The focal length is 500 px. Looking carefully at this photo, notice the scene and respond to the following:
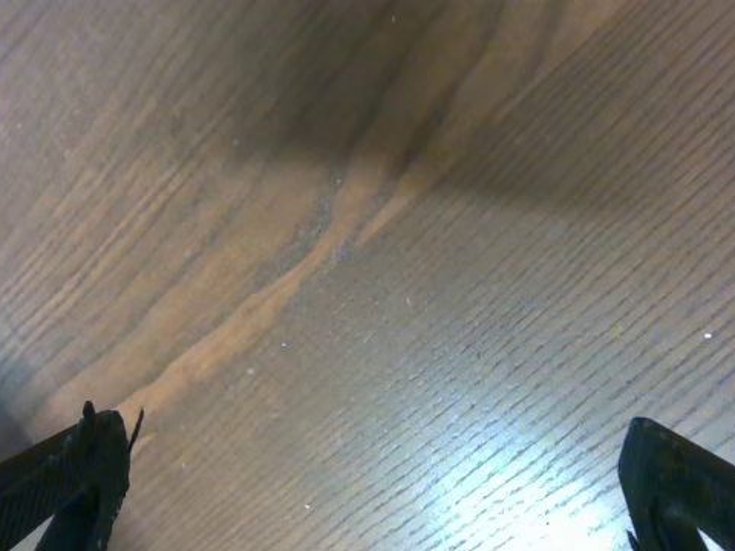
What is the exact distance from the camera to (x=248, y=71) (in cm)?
21.8

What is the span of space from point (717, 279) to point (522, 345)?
0.074 meters

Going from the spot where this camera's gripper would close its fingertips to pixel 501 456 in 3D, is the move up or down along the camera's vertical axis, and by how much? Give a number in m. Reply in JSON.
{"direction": "down", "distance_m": 0.041}

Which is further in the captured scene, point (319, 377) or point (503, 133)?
point (319, 377)

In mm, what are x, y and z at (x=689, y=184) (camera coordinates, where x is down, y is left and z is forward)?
(-34, -119, 180)

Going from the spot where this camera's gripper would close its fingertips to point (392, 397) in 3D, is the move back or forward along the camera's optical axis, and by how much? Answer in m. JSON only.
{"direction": "forward", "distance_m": 0.119}

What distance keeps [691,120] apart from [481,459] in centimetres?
15.4

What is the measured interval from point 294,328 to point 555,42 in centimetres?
15.8

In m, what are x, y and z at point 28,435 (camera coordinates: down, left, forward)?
(0.085, 0.180, 0.264)

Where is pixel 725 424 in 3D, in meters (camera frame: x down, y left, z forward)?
(0.056, -0.135, 0.184)

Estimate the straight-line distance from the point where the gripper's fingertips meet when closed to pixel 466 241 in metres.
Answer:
0.124

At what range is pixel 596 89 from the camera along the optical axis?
0.185m

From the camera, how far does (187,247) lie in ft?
0.762

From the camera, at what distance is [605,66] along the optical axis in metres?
0.184

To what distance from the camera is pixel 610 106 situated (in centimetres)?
18.5

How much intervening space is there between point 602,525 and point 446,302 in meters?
0.109

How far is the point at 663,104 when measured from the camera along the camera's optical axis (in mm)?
180

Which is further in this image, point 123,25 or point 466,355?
point 123,25

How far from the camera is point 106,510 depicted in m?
0.089

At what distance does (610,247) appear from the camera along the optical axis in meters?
0.189

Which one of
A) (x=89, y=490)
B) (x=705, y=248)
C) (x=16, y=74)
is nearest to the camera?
(x=89, y=490)

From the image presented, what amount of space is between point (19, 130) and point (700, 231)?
0.313 m

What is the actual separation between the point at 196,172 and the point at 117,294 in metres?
0.074

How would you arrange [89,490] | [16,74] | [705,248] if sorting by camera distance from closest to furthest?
[89,490] < [705,248] < [16,74]

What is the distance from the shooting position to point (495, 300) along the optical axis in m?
0.201

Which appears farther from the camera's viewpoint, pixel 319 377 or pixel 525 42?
pixel 319 377

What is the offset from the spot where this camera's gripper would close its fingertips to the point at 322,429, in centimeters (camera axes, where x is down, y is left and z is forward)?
(3.5, 2.1, 12.8)
